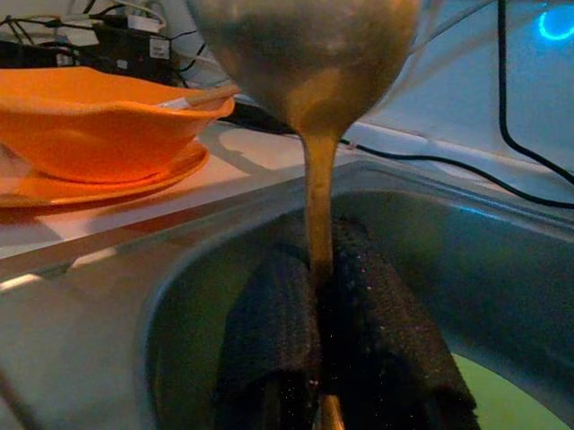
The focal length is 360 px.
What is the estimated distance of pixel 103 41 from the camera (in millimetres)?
595

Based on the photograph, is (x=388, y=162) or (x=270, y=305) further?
(x=388, y=162)

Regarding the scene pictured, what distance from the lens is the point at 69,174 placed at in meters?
0.225

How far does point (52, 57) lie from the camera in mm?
472

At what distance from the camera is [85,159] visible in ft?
0.699

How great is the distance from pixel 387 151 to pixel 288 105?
0.412 m

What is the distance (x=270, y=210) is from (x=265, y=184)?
0.174ft

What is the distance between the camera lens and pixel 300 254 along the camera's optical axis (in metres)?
0.077

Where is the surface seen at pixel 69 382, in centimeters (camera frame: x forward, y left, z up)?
(10.6, 6.5, -5.1)

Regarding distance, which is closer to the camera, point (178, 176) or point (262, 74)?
point (262, 74)

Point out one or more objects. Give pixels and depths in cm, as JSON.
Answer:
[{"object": "metal spoon", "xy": [305, 55], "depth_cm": 8.0}]

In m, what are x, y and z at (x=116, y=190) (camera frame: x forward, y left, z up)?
(0.231, 0.111, 0.013)

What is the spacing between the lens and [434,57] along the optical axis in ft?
1.380

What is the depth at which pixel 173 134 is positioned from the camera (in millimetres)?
227

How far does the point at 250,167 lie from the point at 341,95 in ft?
0.910

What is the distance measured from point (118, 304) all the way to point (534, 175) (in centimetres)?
42.2

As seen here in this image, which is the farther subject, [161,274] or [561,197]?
[561,197]

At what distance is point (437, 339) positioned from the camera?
6.1cm
